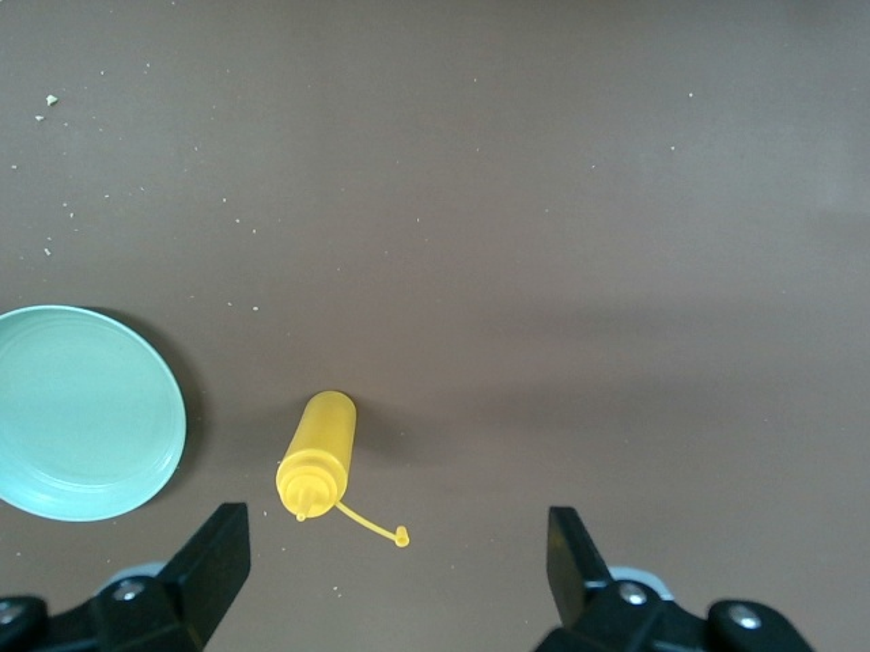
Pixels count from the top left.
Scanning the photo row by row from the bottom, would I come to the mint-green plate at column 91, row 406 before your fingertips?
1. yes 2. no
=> 2.
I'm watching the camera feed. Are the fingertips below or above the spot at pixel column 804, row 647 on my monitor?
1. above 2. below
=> 1.
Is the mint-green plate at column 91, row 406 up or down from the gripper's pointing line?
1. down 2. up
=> 1.
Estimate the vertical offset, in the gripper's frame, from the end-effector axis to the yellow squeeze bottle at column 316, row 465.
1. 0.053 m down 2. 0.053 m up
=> 1.
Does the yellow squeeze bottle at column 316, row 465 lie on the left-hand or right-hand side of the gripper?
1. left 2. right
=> 1.
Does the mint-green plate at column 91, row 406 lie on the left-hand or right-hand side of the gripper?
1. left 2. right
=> 1.
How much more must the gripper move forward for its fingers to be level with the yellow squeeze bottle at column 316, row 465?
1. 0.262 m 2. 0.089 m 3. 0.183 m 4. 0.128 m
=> 3.
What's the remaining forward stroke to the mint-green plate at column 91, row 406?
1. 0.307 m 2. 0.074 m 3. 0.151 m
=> 1.
